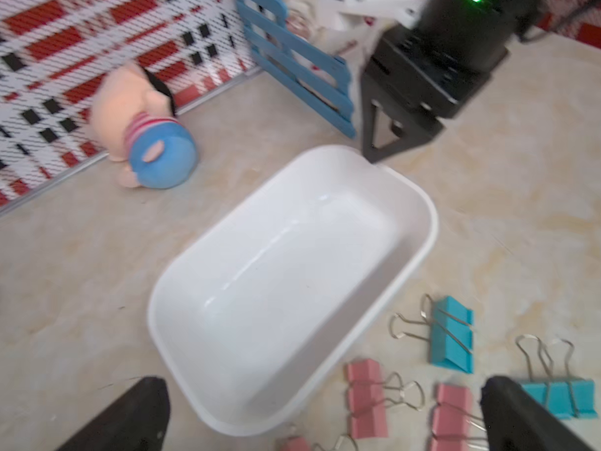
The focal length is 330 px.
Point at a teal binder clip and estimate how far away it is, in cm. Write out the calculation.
Location: (448, 317)
Edge pixels: (430, 347), (459, 303)
Size in pixels = √((459 − 430)² + (347 − 303)²) = 53 px
Actual size ≈ 4.4 cm
Distance = focal length × actual size / size in pixels = 330 × 4.4 / 53 = 27.4 cm
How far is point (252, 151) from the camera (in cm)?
47.0
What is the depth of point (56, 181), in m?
0.511
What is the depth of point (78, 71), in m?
0.489
